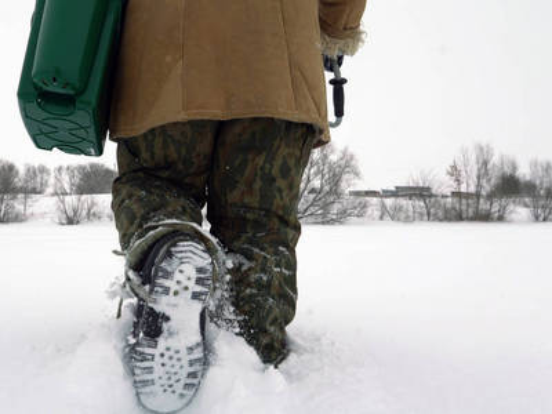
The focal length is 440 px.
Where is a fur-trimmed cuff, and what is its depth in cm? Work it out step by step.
Pixel: (341, 43)
Endpoints: (320, 47), (363, 39)
Apparent size = √((363 − 320)² + (47 − 39)²) = 44 px
True size ≈ 15.0 cm
Depth = focal length × true size ÷ apparent size = 440 × 15.0 ÷ 44 = 150.0 cm
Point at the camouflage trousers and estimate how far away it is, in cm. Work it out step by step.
Pixel: (233, 203)
Endpoints: (170, 123), (294, 313)
Apparent size = √((294 − 170)² + (313 − 123)²) = 227 px
True size ≈ 63.3 cm
Depth = focal length × true size ÷ apparent size = 440 × 63.3 ÷ 227 = 122.7 cm
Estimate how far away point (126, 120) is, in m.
1.17
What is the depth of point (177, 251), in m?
0.97
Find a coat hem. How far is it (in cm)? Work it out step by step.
Pixel: (220, 115)
Endpoints: (109, 131), (324, 123)
Apparent size = √((324 − 109)² + (131 − 123)²) = 215 px
True size ≈ 58.2 cm
Depth = focal length × true size ÷ apparent size = 440 × 58.2 ÷ 215 = 119.1 cm
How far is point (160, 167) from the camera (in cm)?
118.9
